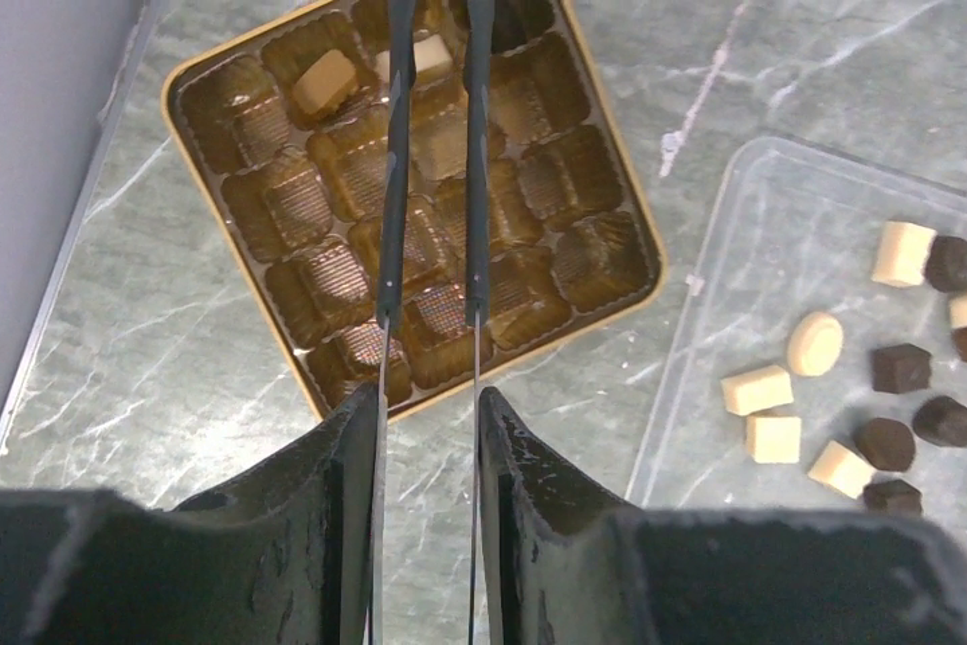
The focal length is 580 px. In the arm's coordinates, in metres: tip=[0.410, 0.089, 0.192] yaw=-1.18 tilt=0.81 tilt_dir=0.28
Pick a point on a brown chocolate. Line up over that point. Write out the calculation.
Brown chocolate: at (883, 440)
Spot straight below the gripper: (409, 334)
Gap right in the picture ≈ 0.279 m
Gap up in the picture ≈ -0.062 m
Picture right, in the arm's axes = (cos(yaw), sin(yaw)) = (cos(-1.18), sin(-1.18)) = (0.381, -0.925)
Picture up, in the arm's axes = (-sin(yaw), cos(yaw)) = (0.925, 0.381)
Move = gap right · picture right + gap up · picture up = 0.279 · (0.381, -0.925) + (-0.062) · (0.925, 0.381) = (0.049, -0.282) m
New position = tip + move = (0.410, 0.089) + (0.049, -0.282) = (0.459, -0.193) m
Distance to move = √(0.049² + (-0.282)²) = 0.286 m
Already lined up (within 0.02 m)? 0.286 ≥ 0.02, so no
